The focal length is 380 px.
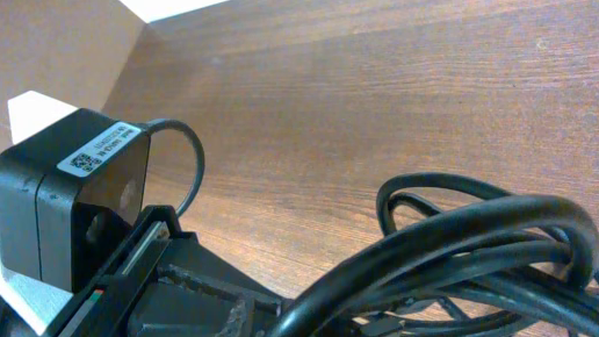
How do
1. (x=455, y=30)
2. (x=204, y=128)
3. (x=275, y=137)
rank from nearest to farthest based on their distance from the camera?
(x=455, y=30) → (x=275, y=137) → (x=204, y=128)

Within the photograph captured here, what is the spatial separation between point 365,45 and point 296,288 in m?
0.344

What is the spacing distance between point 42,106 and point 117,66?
36.76 inches

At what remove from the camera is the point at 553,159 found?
0.361 meters

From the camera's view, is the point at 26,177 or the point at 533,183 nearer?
the point at 26,177

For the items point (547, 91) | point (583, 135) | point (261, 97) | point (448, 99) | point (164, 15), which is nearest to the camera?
point (583, 135)

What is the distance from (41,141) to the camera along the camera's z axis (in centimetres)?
9.7

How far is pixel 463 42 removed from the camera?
463mm

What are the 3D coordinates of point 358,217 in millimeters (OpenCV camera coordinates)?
(66, 57, 435)

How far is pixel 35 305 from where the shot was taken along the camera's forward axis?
117 mm

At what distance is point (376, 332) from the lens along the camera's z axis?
5.29 inches

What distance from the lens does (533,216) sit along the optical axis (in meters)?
0.086

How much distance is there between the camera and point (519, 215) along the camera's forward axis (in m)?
0.084

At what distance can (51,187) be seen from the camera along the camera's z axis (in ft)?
0.289

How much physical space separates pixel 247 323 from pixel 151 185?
2.130 ft

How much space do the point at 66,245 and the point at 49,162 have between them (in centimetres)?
2.3

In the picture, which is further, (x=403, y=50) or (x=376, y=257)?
(x=403, y=50)

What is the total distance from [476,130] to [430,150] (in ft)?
0.162

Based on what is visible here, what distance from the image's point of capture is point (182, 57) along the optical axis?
807 mm

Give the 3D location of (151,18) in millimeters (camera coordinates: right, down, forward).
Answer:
(-384, -389, 957)

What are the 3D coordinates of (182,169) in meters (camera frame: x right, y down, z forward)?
(-0.203, 0.001, 0.640)

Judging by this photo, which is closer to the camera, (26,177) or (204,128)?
(26,177)

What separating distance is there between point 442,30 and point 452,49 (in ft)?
0.114
